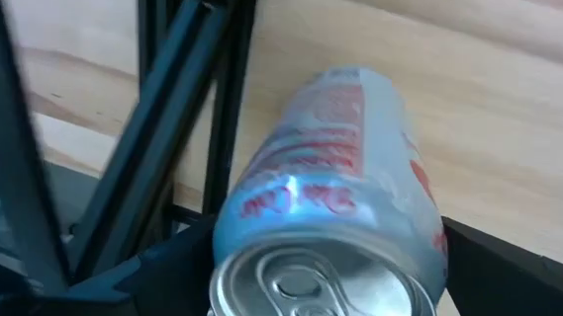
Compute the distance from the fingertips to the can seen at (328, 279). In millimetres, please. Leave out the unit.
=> 29
